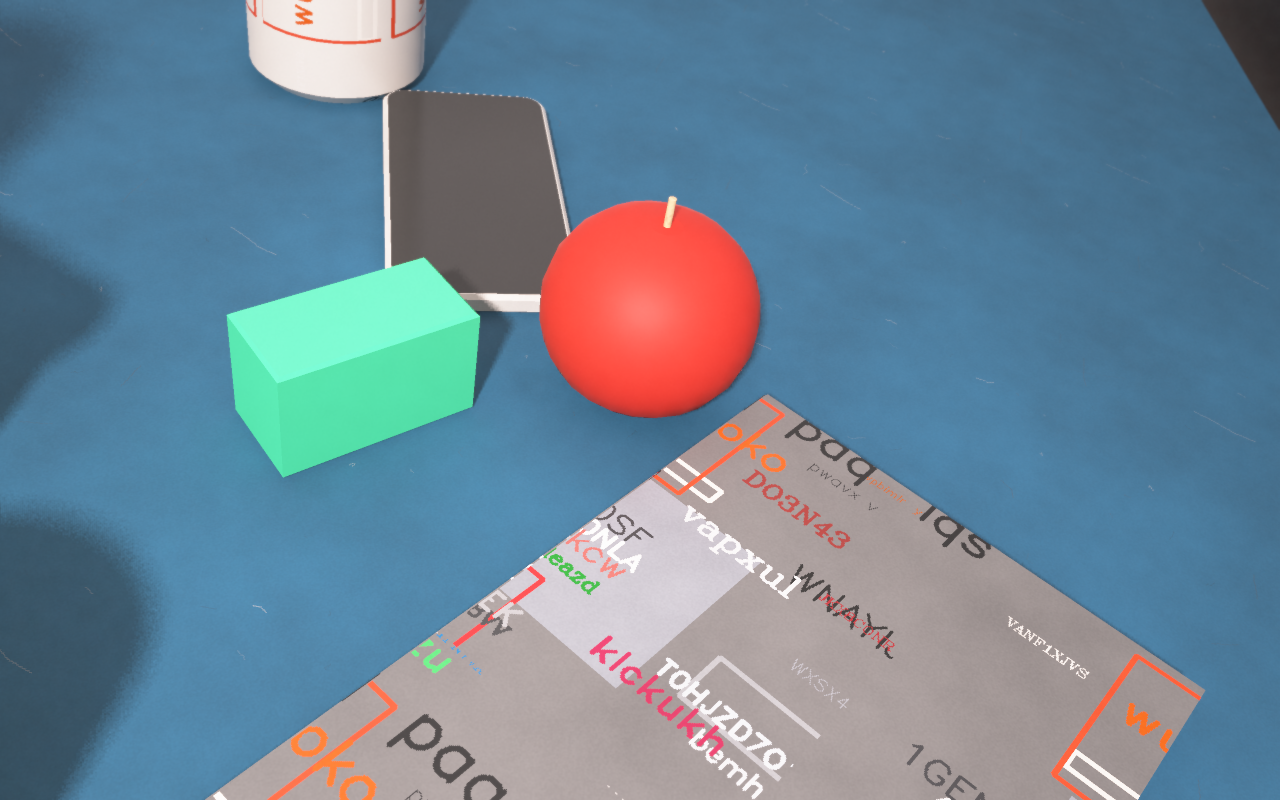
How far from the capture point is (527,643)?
31.4cm

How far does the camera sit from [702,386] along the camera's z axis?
0.380 m

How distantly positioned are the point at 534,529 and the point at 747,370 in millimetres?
113

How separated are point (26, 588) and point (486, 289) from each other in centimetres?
18.2

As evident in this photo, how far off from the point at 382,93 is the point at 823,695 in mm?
343

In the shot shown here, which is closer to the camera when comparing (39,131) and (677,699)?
(677,699)

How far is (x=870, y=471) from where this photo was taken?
38.3 cm

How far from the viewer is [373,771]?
0.281 meters

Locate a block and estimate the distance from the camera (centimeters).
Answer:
(352, 363), 35.2 centimeters

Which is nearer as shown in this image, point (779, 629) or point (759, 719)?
point (759, 719)

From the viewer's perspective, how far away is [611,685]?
0.309 metres

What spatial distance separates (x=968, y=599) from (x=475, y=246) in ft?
0.731

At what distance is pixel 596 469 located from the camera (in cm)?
38.9

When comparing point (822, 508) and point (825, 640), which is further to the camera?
point (822, 508)

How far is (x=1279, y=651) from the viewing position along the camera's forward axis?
37.7 cm

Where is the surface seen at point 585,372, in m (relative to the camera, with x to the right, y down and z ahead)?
(-0.017, -0.009, 0.378)

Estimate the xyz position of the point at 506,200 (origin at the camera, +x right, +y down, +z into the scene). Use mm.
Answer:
(-54, -80, 480)

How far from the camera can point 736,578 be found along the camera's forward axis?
342mm
